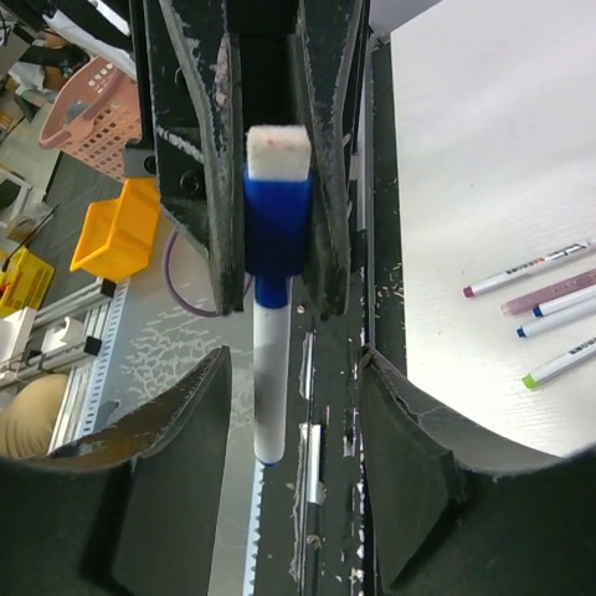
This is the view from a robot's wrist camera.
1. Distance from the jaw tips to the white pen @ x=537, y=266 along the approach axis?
roughly 18.0 cm
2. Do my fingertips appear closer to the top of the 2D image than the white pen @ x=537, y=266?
no
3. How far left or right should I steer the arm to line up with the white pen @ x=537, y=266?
right by 19.0 cm
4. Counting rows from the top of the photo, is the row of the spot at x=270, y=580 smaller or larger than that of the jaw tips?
larger
